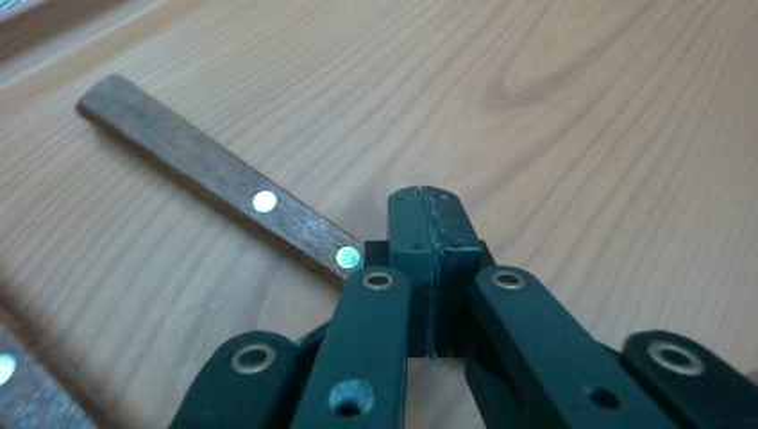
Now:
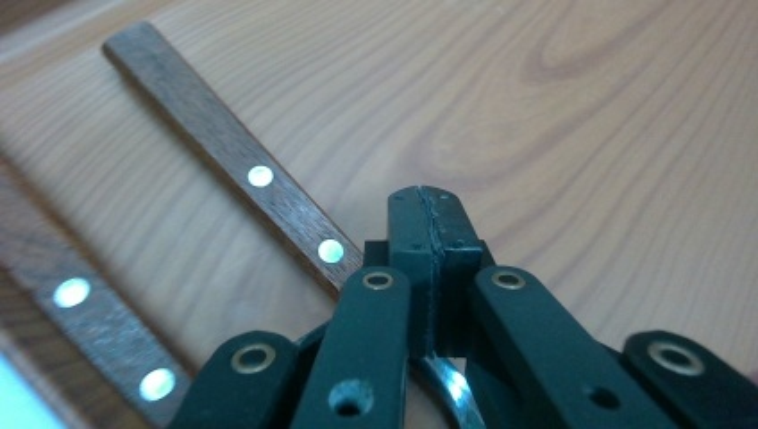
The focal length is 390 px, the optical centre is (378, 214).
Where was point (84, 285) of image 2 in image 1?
[11, 362]
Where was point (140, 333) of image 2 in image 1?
[70, 409]
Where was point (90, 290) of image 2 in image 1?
[16, 367]
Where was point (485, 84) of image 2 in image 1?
[443, 117]
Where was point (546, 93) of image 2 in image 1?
[507, 122]
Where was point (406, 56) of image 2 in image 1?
[362, 92]
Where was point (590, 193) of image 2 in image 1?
[554, 224]
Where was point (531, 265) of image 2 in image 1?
hidden
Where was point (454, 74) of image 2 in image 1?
[412, 108]
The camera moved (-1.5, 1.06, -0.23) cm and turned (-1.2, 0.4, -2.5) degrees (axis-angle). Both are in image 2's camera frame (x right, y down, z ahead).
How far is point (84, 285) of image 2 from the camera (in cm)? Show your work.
Match in image 1: (11, 362)
Lens distortion: small
Corrected for the turn = (11, 362) rotated by (1.2, -0.4, 2.5) degrees = (3, 338)
Parallax in x = 3 - 84 = -81 px
Pixels from centre = 3 - 378 = -375 px
Depth = (focal length * move right - pixels from centre * move ahead) / parallax = (390 * (-1.5) - (-375) * (-0.23)) / (-81) = (-585 - 86.25) / (-81) = -671.25 / (-81) = 8.3 cm
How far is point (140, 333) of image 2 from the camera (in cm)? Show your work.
Match in image 1: (70, 409)
Lens distortion: small
Corrected for the turn = (70, 409) rotated by (1.2, -0.4, 2.5) degrees = (61, 386)
Parallax in x = 61 - 140 = -79 px
Pixels from centre = 61 - 378 = -317 px
Depth = (focal length * move right - pixels from centre * move ahead) / parallax = (390 * (-1.5) - (-317) * (-0.23)) / (-79) = (-585 - 72.91) / (-79) = -657.91 / (-79) = 8.3 cm
